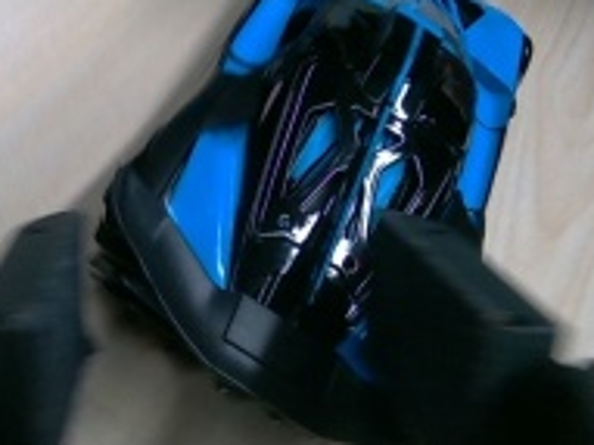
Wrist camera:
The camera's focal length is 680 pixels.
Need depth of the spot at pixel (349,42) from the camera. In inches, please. 4.7 inches
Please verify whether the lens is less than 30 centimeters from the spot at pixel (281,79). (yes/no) yes
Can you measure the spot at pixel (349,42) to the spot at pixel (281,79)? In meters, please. 0.016 meters
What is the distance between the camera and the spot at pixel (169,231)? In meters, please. 0.092 meters
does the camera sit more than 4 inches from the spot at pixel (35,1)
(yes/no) yes
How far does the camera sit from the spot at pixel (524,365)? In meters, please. 0.073 meters
